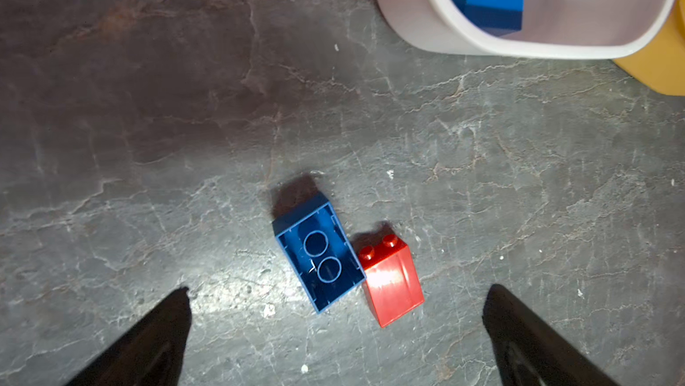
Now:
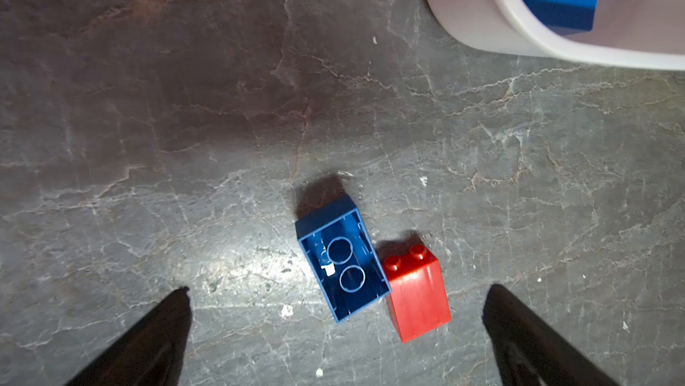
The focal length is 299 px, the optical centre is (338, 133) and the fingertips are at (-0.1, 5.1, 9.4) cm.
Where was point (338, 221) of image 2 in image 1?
[313, 216]
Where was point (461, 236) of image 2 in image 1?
[428, 223]
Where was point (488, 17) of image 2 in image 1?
[432, 23]
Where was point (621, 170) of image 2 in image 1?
[563, 152]
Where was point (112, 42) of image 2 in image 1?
[81, 60]
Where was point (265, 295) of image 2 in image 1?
[247, 297]
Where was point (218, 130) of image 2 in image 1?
[192, 139]
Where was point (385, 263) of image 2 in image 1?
[360, 253]
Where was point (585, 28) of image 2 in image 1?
[516, 28]
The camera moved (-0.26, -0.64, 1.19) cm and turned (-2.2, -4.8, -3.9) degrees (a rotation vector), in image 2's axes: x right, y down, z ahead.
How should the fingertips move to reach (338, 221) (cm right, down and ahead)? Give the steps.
In image 1: (313, 216)
Lens distortion: small
Corrected for the turn = (313, 216) rotated by (2.2, 4.8, 3.9) degrees = (333, 202)
Disparity in y = 202 - 221 = -19 px
Pixels from centre = 202 - 133 = 69 px
Depth = (focal length × move down - pixels from centre × move ahead) / disparity = (299 × (-0.64) - 69 × 1.19) / (-19) = (-191.36 - 82.11) / (-19) = -273.47 / (-19) = 14.4 cm
Right of the camera ≈ 0.0 cm
Down from the camera ≈ 4.0 cm
From the fingertips = (right, down, depth) - fingertips = (0.0, 4.0, 14.4) - (-0.1, 5.1, 9.4) = (0.1, -1.1, 5.0) cm
Between the fingers? no
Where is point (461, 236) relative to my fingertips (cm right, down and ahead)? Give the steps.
In image 1: (428, 223)
Lens distortion: small
Corrected for the turn = (428, 223) rotated by (2.2, 4.8, 3.9) degrees = (449, 220)
Disparity in y = 220 - 236 = -16 px
Pixels from centre = 220 - 133 = 87 px
Depth = (focal length × move down - pixels from centre × move ahead) / disparity = (299 × (-0.64) - 87 × 1.19) / (-16) = (-191.36 - 103.53) / (-16) = -294.89 / (-16) = 18.4 cm
Right of the camera ≈ 7.6 cm
Down from the camera ≈ 5.9 cm
From the fingertips = (right, down, depth) - fingertips = (7.6, 5.9, 18.4) - (-0.1, 5.1, 9.4) = (7.7, 0.8, 9.0) cm
Between the fingers? no
